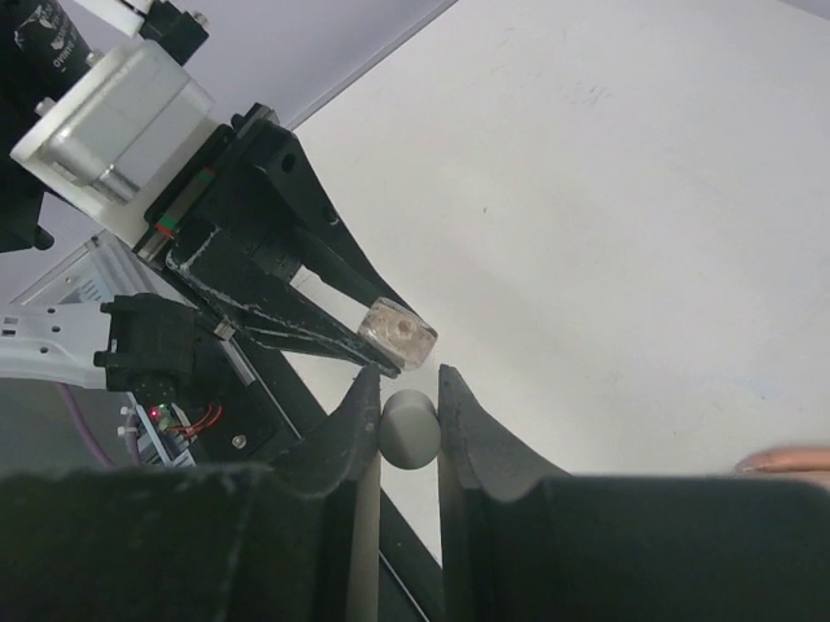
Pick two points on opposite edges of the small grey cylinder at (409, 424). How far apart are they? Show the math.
Physical span: about 1.9 cm
Edge pixels: (409, 390), (409, 469)
Apparent span = 469 - 390 = 79 px
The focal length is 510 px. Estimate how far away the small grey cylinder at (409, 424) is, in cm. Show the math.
Depth = focal length * physical span / apparent span = 510 * 1.9 / 79 = 12.3 cm
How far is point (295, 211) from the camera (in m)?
0.21
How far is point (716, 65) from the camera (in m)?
0.57
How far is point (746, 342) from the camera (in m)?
0.44
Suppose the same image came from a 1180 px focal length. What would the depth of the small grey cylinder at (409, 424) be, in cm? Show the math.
Depth = focal length * physical span / apparent span = 1180 * 1.9 / 79 = 28.4 cm
